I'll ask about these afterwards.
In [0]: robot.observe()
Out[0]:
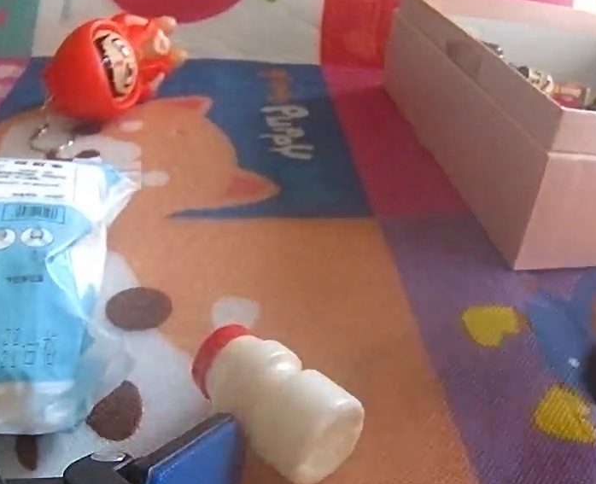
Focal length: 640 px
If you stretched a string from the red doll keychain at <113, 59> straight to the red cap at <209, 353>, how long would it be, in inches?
7.6 inches
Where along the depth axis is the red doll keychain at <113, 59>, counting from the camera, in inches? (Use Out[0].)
11.9 inches
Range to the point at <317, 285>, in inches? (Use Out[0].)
8.8 inches
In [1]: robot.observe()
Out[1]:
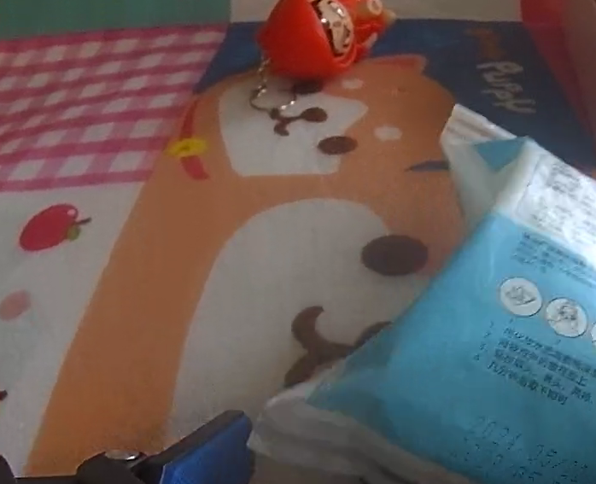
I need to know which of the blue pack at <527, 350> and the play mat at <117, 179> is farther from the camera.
The play mat
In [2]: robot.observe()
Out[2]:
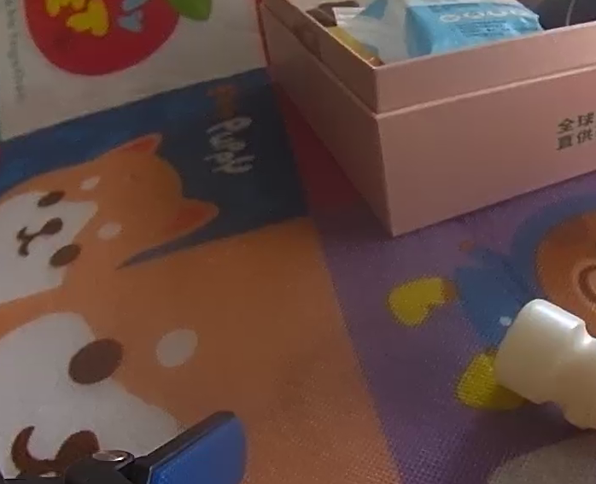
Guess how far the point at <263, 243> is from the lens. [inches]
10.3 inches
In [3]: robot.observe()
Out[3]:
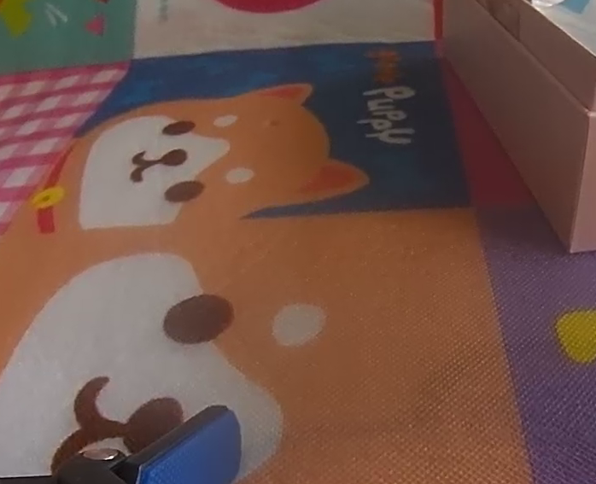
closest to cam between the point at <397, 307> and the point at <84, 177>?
The point at <397, 307>
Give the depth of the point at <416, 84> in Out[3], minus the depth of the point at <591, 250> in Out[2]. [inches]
4.5 inches
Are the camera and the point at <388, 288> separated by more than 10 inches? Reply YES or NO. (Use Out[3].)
NO
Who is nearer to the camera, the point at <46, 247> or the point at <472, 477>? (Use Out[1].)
The point at <472, 477>
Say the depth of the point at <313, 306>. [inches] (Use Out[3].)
7.8 inches
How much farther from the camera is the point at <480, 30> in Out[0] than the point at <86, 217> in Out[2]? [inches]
2.5 inches
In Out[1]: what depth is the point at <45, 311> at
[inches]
8.5 inches
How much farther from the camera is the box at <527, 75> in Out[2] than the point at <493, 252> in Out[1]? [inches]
3.6 inches
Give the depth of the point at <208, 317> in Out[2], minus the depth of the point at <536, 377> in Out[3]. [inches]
2.8 inches
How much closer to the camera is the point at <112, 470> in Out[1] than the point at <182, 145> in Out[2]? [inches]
10.2 inches
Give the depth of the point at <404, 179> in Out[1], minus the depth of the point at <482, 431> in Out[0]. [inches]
3.2 inches
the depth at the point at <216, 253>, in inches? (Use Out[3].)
8.9 inches
